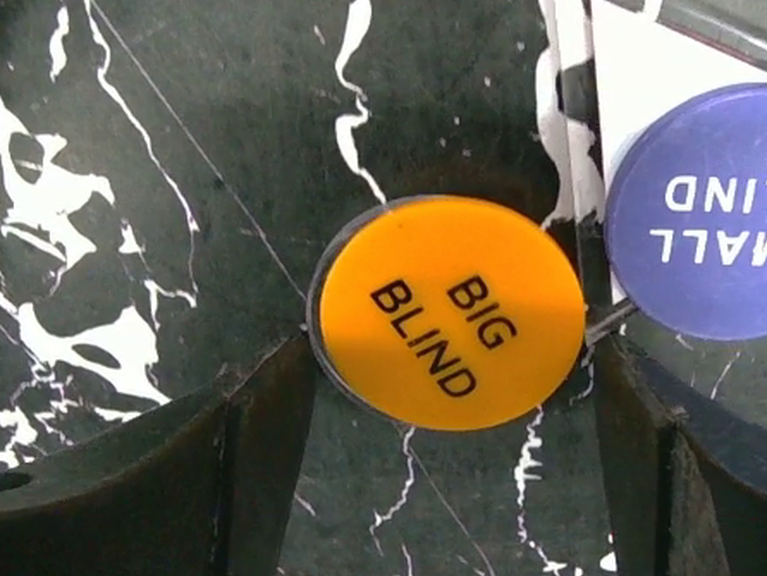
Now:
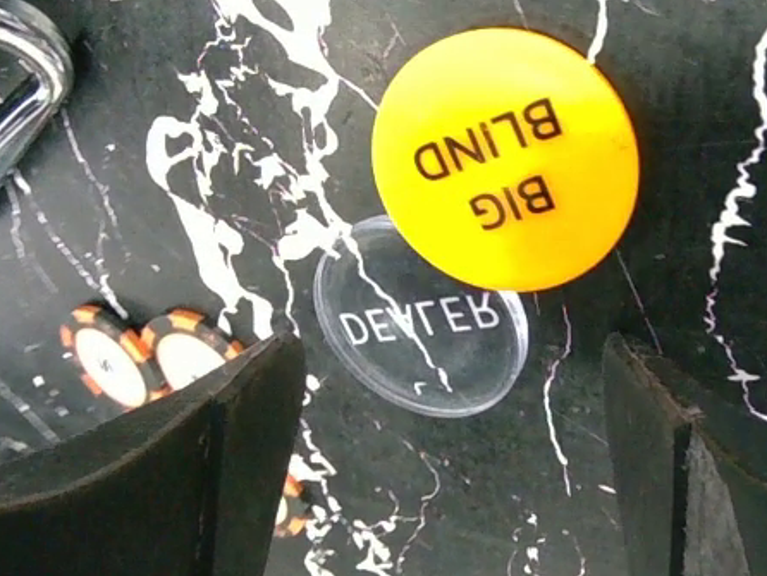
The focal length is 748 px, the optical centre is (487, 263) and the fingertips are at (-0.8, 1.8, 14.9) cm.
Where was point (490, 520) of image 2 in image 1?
out of view
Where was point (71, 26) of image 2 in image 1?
out of view
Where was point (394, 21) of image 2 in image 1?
[221, 356]
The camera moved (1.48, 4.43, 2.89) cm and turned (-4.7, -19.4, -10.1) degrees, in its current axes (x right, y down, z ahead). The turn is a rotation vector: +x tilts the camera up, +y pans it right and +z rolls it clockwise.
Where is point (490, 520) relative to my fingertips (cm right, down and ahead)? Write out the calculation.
Match in image 1: out of view, so can't triangulate
Estimated depth ≈ 19.5 cm
Right of the camera = (x - centre x) * depth / focal length = (490 - 487) * 19.5 / 748 = 0.1 cm
Down from the camera = (y - centre y) * depth / focal length = (520 - 263) * 19.5 / 748 = 6.7 cm
Offset = (right, down, depth) - fingertips = (0.1, 6.7, 19.5) - (-0.8, 1.8, 14.9) = (0.9, 4.9, 4.6) cm
Would closing now pinch that exact spot? no
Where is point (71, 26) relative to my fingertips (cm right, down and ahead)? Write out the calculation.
Match in image 1: out of view, so can't triangulate
Estimated depth ≈ 16.4 cm
Right of the camera = (x - centre x) * depth / focal length = (71 - 487) * 16.4 / 748 = -9.1 cm
Down from the camera = (y - centre y) * depth / focal length = (26 - 263) * 16.4 / 748 = -5.2 cm
Offset = (right, down, depth) - fingertips = (-9.1, -5.2, 16.4) - (-0.8, 1.8, 14.9) = (-8.3, -7.0, 1.5) cm
Would closing now pinch that exact spot? no
